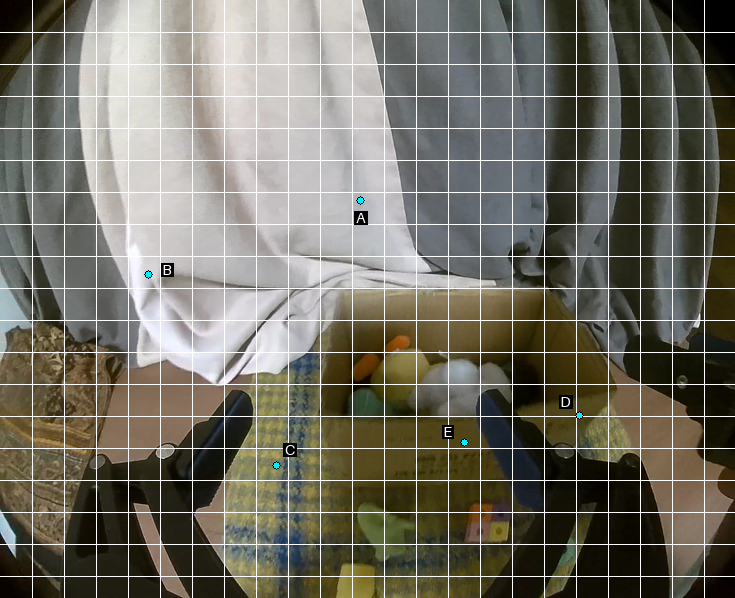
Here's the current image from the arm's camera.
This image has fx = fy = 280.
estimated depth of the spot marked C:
28 centimetres
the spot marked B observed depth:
27 centimetres
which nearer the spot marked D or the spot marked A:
the spot marked D
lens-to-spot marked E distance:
17 centimetres
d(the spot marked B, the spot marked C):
27 centimetres
